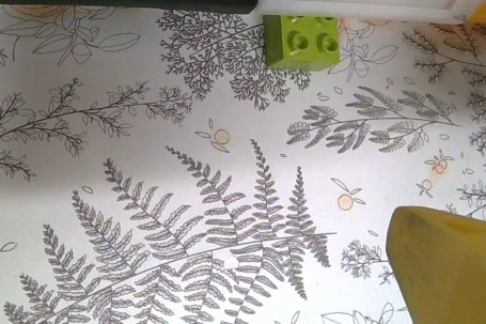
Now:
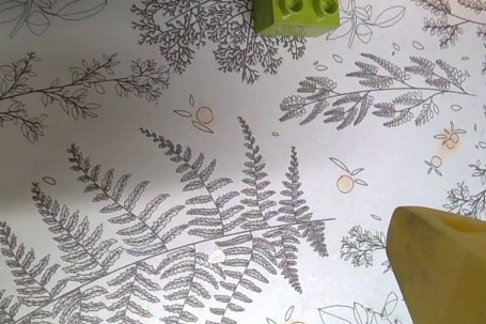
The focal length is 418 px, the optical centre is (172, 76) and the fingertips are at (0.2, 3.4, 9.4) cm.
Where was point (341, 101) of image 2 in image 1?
[341, 128]
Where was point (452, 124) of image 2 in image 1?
[441, 151]
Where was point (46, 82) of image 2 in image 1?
[87, 104]
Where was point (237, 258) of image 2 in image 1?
[249, 265]
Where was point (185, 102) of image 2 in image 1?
[205, 124]
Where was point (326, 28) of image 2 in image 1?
[328, 63]
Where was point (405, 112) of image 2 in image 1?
[398, 140]
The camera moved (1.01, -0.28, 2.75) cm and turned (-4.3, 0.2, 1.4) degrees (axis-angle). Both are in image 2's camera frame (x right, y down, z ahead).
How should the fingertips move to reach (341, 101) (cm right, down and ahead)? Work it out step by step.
In image 1: (341, 128)
Lens distortion: small
Corrected for the turn = (341, 128) rotated by (4.3, -0.2, -1.4) degrees = (339, 92)
Disparity in y = 92 - 101 = -9 px, too small to triangulate
Depth by eye ≈ 19.5 cm
Right of the camera = (x - centre x) * depth / focal length = (341 - 172) * 19.5 / 418 = 7.9 cm
Down from the camera = (y - centre y) * depth / focal length = (101 - 76) * 19.5 / 418 = 1.2 cm
Offset = (right, down, depth) - fingertips = (7.9, 1.2, 19.5) - (0.2, 3.4, 9.4) = (7.7, -2.2, 10.1) cm
Would closing now pinch that exact spot? no
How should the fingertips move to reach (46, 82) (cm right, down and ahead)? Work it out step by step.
In image 1: (87, 104)
Lens distortion: small
Corrected for the turn = (87, 104) rotated by (4.3, -0.2, -1.4) degrees = (86, 75)
Disparity in x = 86 - 46 = 40 px
Pixels from centre = 86 - 172 = -86 px
Depth = (focal length * move right - pixels from centre * move ahead) / disparity = (418 * 1.01 - (-86) * 2.75) / 40 = (422.18 - (-236.5)) / 40 = 658.68 / 40 = 16.5 cm
Right of the camera = (x - centre x) * depth / focal length = (46 - 172) * 16.5 / 418 = -5.0 cm
Down from the camera = (y - centre y) * depth / focal length = (82 - 76) * 16.5 / 418 = 0.2 cm
Offset = (right, down, depth) - fingertips = (-5.0, 0.2, 16.5) - (0.2, 3.4, 9.4) = (-5.2, -3.2, 7.1) cm
Would closing now pinch that exact spot? no
